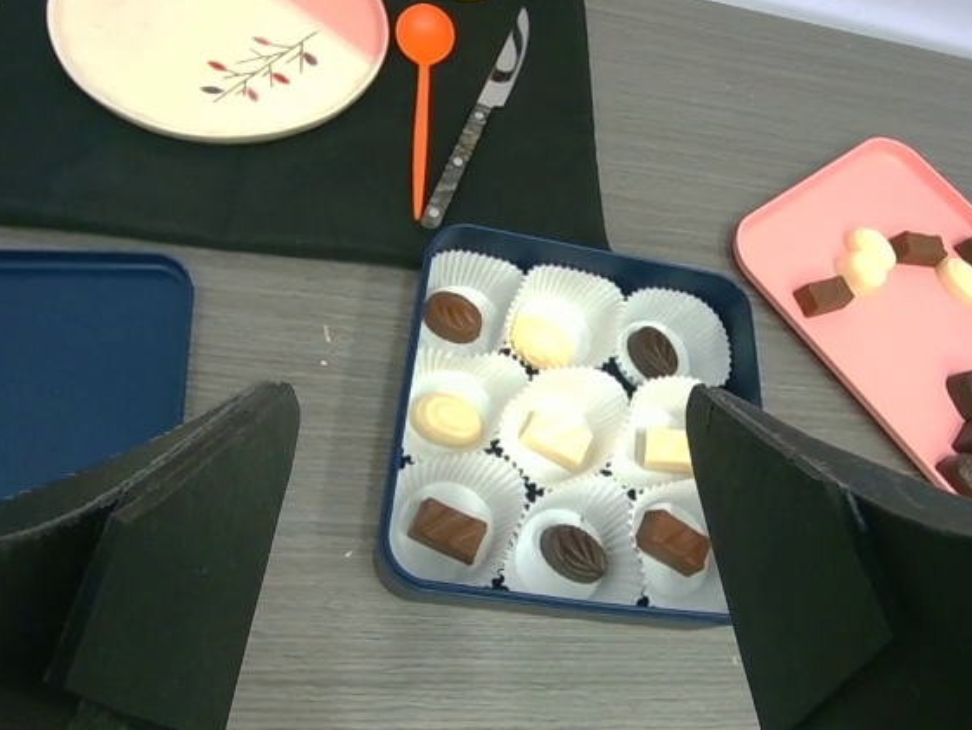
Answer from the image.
How far do I need to slide sideways to line up with the brown chocolate at 664,538? I need it in metres.
0.085 m right.
Is the pink tray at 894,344 within a radius of 0.2 m around the gripper fingertips? True or false?
false
Is the white plate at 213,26 located at the right of the gripper, in this picture? True or false?
false
Along the gripper's forward direction, how far do the fingertips have left to the white plate? I need it in metres.
The white plate is 0.349 m ahead.
What's the spacing between the jaw tips and the black placemat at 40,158? I need it in metres.
approx 0.357 m
